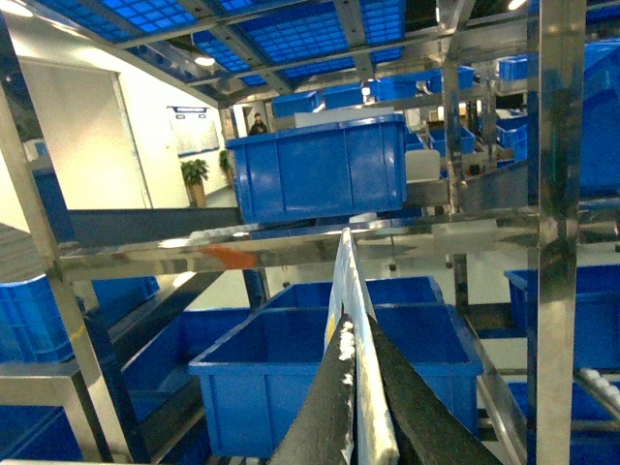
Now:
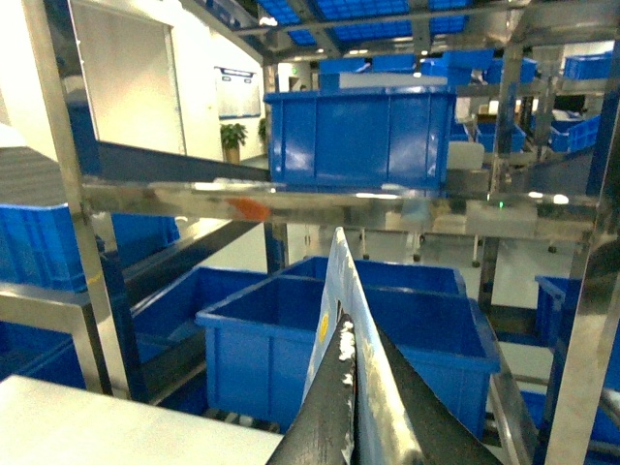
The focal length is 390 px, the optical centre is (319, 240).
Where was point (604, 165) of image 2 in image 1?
[539, 180]
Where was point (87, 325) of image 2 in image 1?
[79, 395]
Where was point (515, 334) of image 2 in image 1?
[495, 330]
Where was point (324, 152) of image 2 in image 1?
[290, 188]
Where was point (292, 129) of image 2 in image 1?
[256, 171]
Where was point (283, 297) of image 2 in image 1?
[270, 331]
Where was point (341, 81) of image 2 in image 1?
[297, 121]
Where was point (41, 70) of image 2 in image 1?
[6, 152]
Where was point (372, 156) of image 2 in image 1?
[336, 186]
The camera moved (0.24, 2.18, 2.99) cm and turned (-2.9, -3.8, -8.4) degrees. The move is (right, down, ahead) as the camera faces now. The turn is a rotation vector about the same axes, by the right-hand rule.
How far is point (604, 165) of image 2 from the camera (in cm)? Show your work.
In image 1: (539, 180)
Lens distortion: small
Without the rotation = (539, 180) rotated by (2.9, 3.8, 8.4) degrees = (585, 193)
Disparity in y = 193 - 165 = 28 px
Pixels from centre = 193 - 240 = -47 px
Depth = (focal length × move down - pixels from centre × move ahead) / disparity = (390 × 2.18 - (-47) × 2.99) / 28 = (850.2 - (-140.53)) / 28 = 990.73 / 28 = 35.4 cm
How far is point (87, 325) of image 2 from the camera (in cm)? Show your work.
In image 1: (79, 395)
Lens distortion: small
Without the rotation = (79, 395) rotated by (2.9, 3.8, 8.4) degrees = (99, 335)
Disparity in x = 99 - 87 = 12 px
Pixels from centre = 99 - 319 = -220 px
Depth = (focal length × move right - pixels from centre × move ahead) / disparity = (390 × 0.24 - (-220) × 2.99) / 12 = (93.6 - (-657.8)) / 12 = 751.4 / 12 = 62.6 cm
